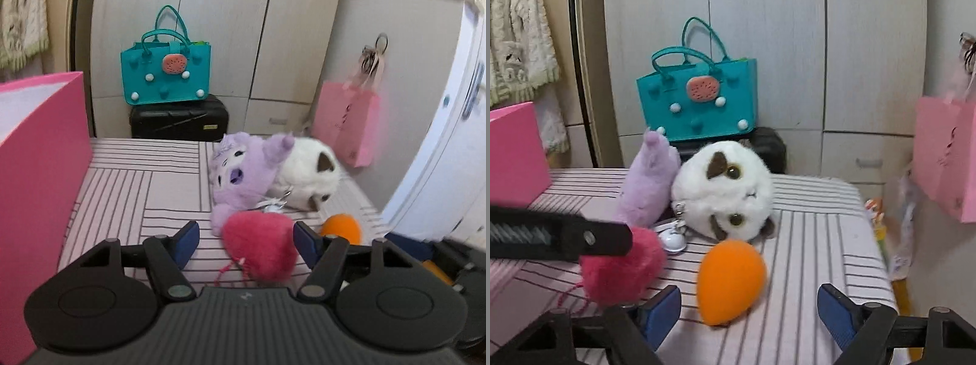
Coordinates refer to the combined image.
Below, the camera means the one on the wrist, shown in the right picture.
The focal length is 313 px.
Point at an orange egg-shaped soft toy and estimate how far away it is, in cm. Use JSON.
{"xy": [730, 279], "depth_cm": 16.5}
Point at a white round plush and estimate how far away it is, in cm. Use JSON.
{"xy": [724, 191], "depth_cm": 20.2}
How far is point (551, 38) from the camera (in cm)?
82.2
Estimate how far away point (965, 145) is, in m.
0.546
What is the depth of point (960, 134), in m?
0.564
